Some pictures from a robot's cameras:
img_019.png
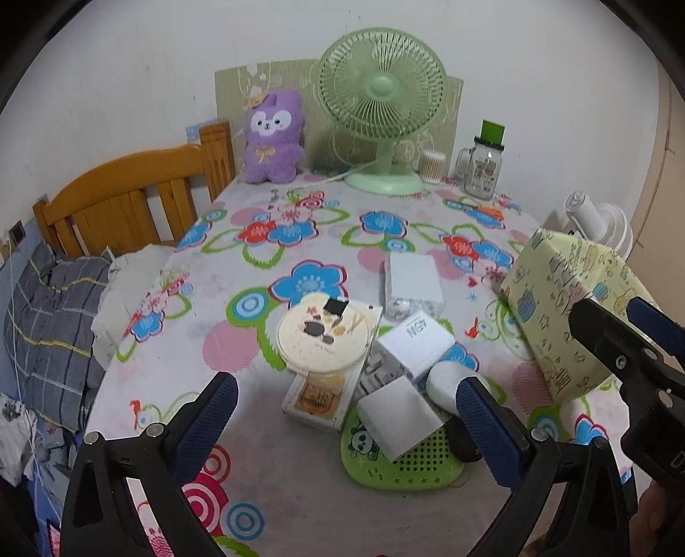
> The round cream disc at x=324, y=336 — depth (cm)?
Roughly 19.9 cm from the viewpoint.
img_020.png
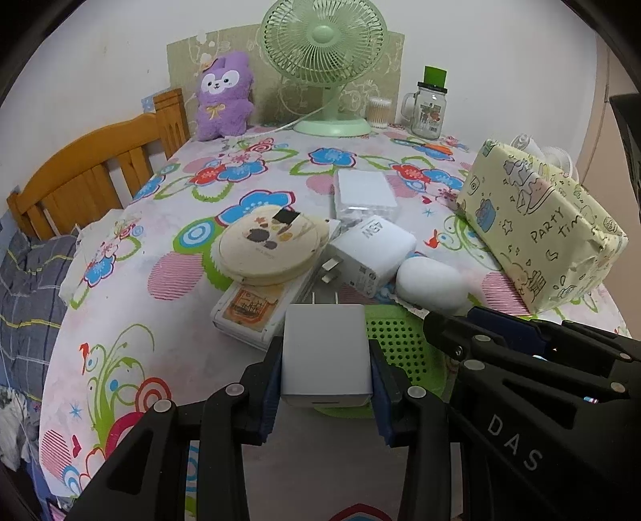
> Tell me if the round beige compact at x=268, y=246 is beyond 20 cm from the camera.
Nope.
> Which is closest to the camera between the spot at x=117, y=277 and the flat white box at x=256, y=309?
It's the flat white box at x=256, y=309.
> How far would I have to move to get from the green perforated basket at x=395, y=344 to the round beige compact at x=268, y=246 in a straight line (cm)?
It comes to 10.2 cm.
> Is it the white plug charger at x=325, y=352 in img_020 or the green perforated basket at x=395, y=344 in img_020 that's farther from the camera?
The green perforated basket is the more distant one.
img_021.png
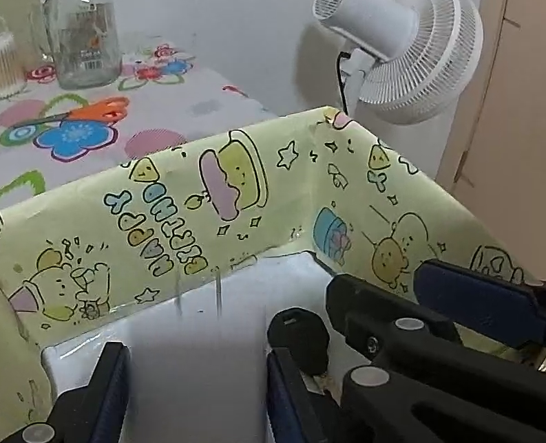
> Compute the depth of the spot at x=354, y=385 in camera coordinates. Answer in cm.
Approximately 7.0 cm.
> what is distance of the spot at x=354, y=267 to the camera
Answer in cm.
Depth: 22.3 cm.
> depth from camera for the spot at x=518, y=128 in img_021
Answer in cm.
I'd estimate 99.8 cm.
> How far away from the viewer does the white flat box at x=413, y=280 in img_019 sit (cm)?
The white flat box at x=413, y=280 in img_019 sits about 25.1 cm away.
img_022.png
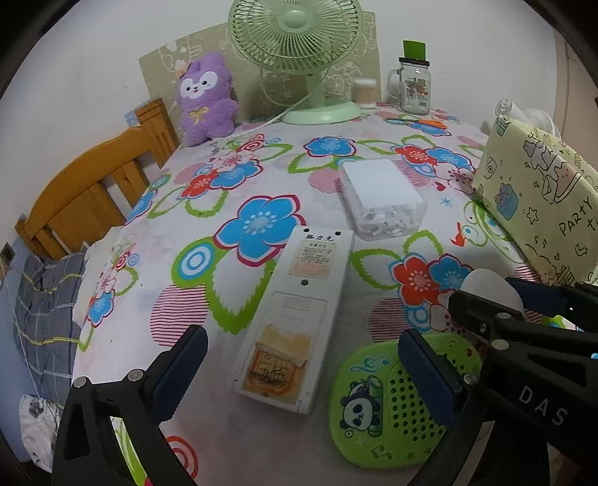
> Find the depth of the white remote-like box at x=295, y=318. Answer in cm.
I'd estimate 11.9 cm.
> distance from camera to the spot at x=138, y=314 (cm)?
The spot at x=138, y=314 sits about 15.7 cm away.
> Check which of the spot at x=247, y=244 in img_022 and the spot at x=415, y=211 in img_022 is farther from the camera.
The spot at x=247, y=244 in img_022 is the farther one.
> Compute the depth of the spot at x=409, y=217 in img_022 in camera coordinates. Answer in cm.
Estimated at 16.1 cm.
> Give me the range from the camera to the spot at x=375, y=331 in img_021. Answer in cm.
Somewhere near 10.9 cm.
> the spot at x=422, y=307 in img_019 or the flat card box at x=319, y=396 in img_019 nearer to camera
The flat card box at x=319, y=396 in img_019, it seems.
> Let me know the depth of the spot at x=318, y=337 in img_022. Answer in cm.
It's about 11.0 cm away.
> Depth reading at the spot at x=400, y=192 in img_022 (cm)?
Maybe 16.3 cm.
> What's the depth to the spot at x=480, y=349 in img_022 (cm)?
Around 10.3 cm.
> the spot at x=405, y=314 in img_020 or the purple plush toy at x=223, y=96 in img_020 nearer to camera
The spot at x=405, y=314 in img_020 is the nearer one.
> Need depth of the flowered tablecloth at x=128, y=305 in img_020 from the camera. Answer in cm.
The flowered tablecloth at x=128, y=305 in img_020 sits about 15.9 cm away.
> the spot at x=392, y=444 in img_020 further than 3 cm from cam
Yep.
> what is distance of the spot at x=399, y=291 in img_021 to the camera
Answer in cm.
19.9 cm or so.
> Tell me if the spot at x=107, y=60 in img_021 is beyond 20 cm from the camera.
Yep.
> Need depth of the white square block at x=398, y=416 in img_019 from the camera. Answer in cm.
15.2 cm, roughly.
